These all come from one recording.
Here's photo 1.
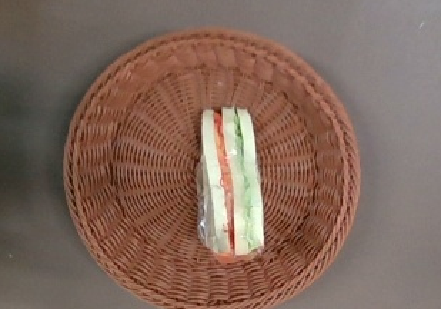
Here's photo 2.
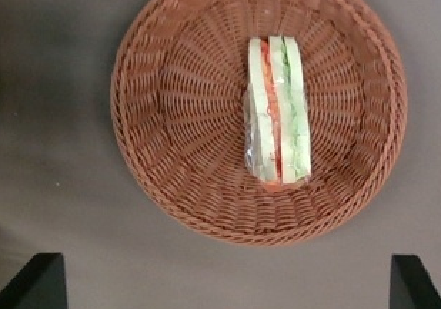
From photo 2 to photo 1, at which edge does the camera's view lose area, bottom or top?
bottom
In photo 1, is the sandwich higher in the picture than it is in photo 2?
no
